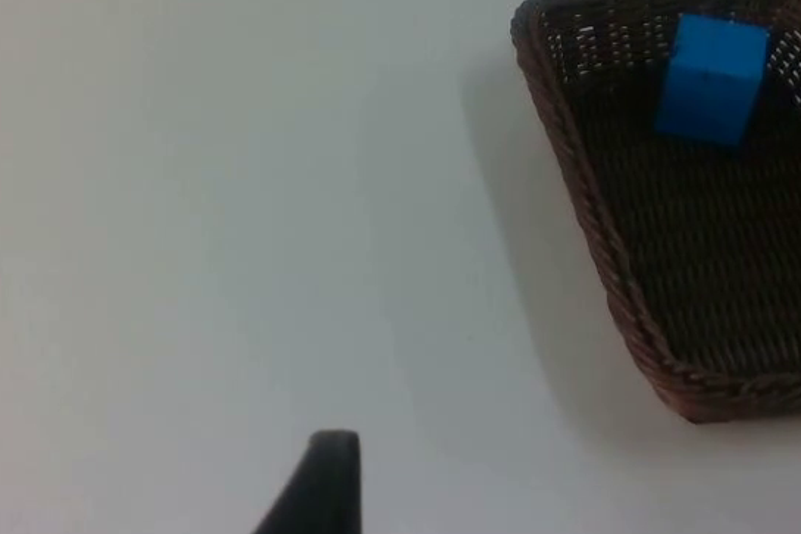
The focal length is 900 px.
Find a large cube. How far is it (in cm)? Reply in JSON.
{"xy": [712, 78], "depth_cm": 50.1}
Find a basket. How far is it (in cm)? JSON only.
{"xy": [585, 183], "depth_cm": 45.0}
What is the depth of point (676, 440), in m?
0.434
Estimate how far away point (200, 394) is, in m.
0.465
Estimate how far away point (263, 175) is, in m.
0.566
